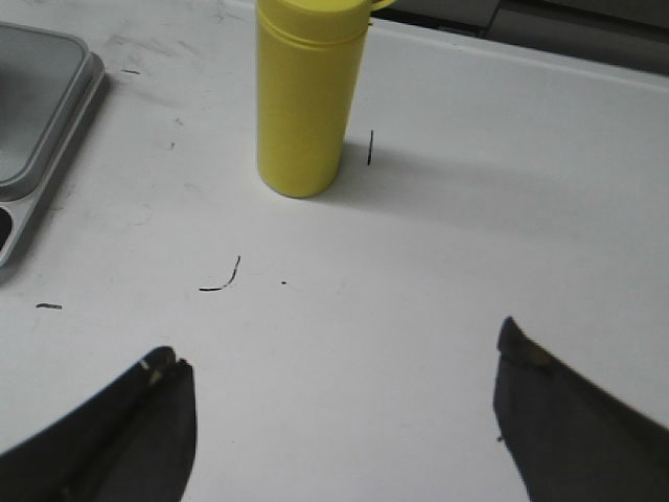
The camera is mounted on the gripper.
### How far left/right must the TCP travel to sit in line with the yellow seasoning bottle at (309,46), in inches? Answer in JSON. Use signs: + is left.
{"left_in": 0.6}

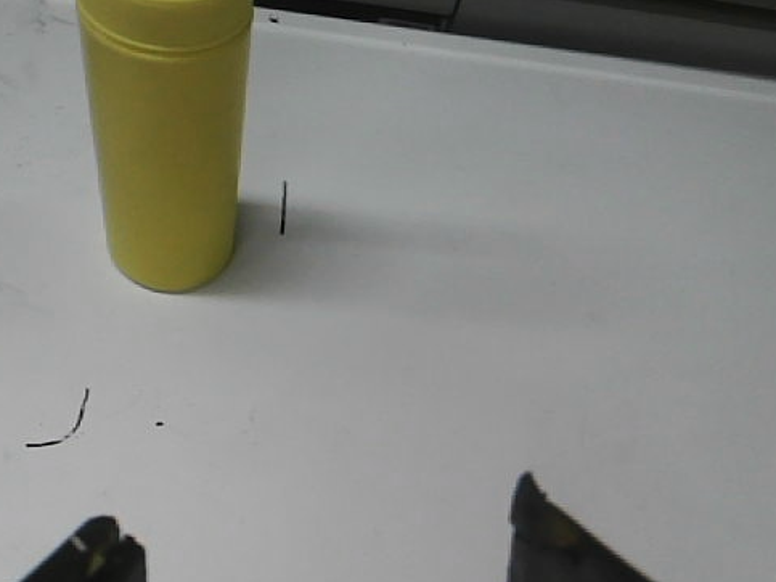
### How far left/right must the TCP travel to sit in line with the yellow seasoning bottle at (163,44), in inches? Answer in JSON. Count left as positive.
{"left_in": 2.1}

